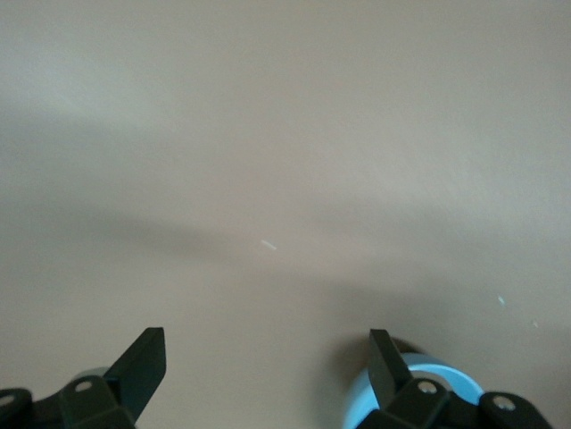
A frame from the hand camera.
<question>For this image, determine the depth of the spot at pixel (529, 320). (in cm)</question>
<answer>34.8</answer>
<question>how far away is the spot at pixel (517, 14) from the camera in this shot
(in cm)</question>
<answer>29.9</answer>
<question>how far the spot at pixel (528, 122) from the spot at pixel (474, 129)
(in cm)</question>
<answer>5.2</answer>
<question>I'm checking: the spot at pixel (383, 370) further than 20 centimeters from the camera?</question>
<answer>Nope</answer>
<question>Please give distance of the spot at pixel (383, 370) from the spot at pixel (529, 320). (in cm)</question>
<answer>31.1</answer>
